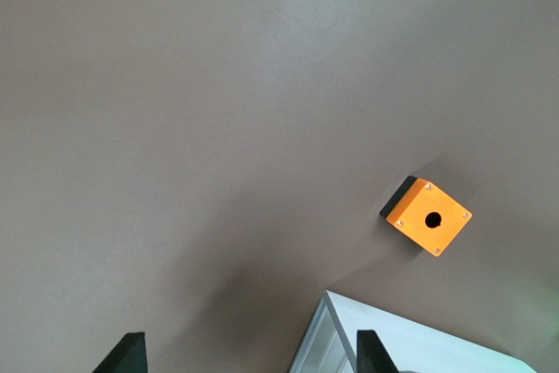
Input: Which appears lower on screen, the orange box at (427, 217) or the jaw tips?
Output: the jaw tips
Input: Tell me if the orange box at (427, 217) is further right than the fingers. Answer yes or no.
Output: yes
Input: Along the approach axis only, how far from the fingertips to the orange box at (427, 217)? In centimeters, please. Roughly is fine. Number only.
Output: 31
